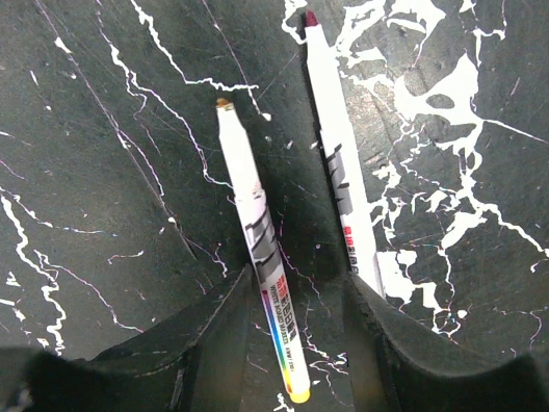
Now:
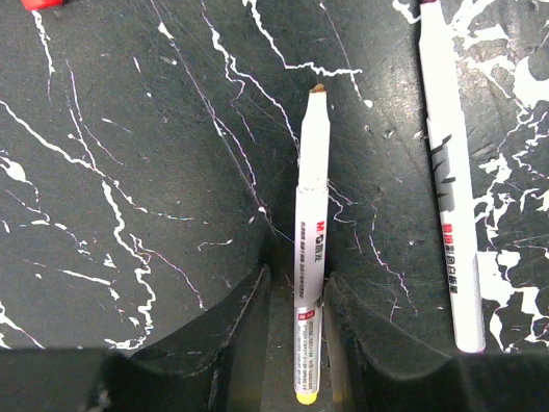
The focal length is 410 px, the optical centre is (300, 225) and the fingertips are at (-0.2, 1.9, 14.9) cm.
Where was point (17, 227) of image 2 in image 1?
out of view
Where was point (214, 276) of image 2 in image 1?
[127, 289]
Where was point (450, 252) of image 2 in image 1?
[352, 253]
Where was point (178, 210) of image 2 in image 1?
[85, 223]
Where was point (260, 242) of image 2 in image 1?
[172, 253]
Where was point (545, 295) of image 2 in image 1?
[442, 290]
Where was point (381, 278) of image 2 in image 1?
[292, 282]
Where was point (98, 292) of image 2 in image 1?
[0, 314]
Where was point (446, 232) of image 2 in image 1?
[347, 234]
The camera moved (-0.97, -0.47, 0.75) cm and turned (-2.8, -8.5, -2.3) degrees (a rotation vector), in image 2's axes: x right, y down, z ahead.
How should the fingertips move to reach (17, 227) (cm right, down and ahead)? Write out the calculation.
Same point in image 1: out of view, so can't triangulate
Depth by eye ≈ 14.1 cm
Right of the camera ≈ -9.9 cm
Down from the camera ≈ 0.1 cm
From the fingertips = (right, down, depth) - fingertips = (-9.9, 0.1, 14.1) - (-0.2, 1.9, 14.9) = (-9.7, -1.8, -0.8) cm
Between the fingers? no
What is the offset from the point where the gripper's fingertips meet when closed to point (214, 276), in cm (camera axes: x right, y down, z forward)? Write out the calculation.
Same point in image 1: (127, 289)
Lens distortion: small
Corrected for the turn = (127, 289) rotated by (2.8, 8.5, 2.3) degrees = (194, 261)
Shift in x = 194 - 214 = -20 px
Pixels from centre = 194 - 300 = -106 px
Depth = (focal length × move right - pixels from centre × move ahead) / shift = (410 × (-0.97) - (-106) × 0.75) / (-20) = (-397.7 - (-79.5)) / (-20) = -318.2 / (-20) = 15.9 cm
Right of the camera = (x - centre x) × depth / focal length = (214 - 300) × 15.9 / 410 = -3.3 cm
Down from the camera = (y - centre y) × depth / focal length = (276 - 225) × 15.9 / 410 = 2.0 cm
From the fingertips = (right, down, depth) - fingertips = (-3.3, 2.0, 15.9) - (-0.2, 1.9, 14.9) = (-3.1, 0.1, 1.0) cm
Between the fingers? maybe
